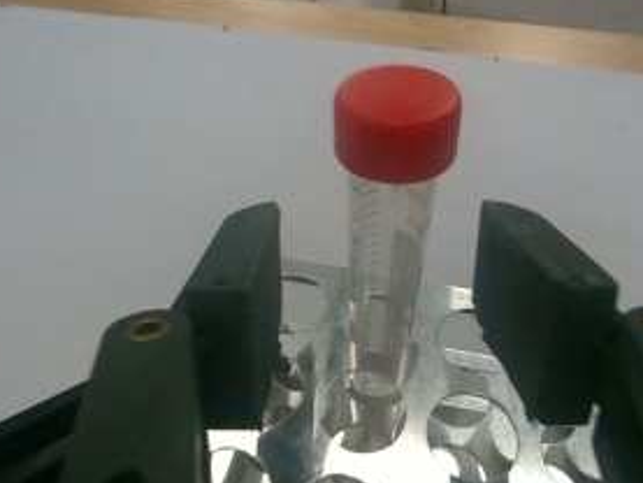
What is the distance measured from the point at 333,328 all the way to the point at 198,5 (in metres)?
0.42

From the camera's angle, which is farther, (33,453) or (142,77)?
(142,77)

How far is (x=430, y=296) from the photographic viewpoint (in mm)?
127

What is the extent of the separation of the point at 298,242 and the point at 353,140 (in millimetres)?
162

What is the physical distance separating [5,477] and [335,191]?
212 mm

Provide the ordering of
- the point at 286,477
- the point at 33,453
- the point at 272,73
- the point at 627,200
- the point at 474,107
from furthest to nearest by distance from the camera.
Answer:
the point at 272,73, the point at 474,107, the point at 627,200, the point at 286,477, the point at 33,453

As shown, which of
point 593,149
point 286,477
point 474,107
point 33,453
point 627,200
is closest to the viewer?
point 33,453

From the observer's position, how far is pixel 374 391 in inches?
4.35

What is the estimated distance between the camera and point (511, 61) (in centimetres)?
33.8

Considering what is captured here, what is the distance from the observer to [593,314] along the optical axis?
2.94 inches

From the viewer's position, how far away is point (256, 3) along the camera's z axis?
45.9 cm

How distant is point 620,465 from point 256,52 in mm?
348

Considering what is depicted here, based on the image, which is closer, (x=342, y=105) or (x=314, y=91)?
(x=342, y=105)

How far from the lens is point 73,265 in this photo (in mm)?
238

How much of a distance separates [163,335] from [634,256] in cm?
22.5

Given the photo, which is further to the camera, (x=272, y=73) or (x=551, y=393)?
(x=272, y=73)

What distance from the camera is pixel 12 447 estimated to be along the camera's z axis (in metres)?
0.07

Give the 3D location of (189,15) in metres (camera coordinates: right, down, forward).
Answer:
(-0.115, -0.197, 0.446)

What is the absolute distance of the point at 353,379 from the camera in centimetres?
11.3

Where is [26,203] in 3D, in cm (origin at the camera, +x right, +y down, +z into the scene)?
(-15.3, -2.0, 26.8)

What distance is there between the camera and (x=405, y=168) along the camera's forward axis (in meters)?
0.08

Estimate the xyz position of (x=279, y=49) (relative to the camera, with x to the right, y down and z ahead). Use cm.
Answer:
(-2.9, -13.6, 36.2)

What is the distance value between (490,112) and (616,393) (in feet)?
0.84
